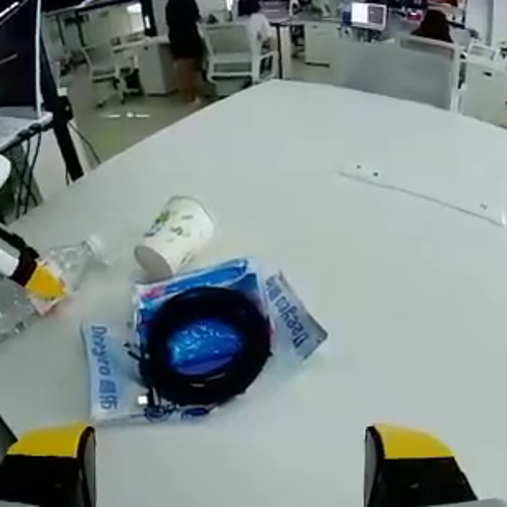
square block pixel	No square block in this image
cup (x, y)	(175, 236)
